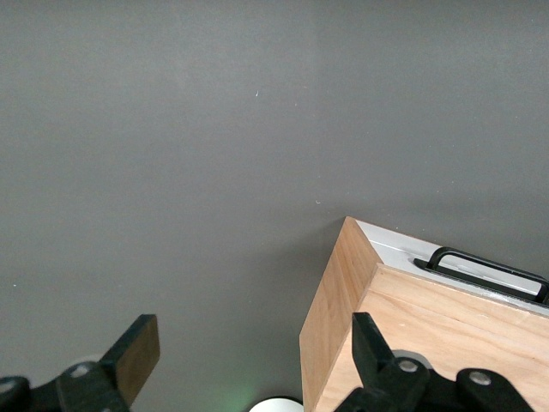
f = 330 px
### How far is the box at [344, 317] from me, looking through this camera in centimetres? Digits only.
43.1

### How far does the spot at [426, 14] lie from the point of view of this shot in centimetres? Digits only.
49.5

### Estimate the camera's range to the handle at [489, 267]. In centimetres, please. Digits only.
46.5

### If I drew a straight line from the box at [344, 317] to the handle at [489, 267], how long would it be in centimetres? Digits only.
22.2

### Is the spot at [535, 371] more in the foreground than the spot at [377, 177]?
Yes.

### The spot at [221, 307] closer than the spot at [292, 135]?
No.

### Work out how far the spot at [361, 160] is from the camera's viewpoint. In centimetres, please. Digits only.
55.7

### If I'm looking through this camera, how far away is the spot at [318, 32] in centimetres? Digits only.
50.6

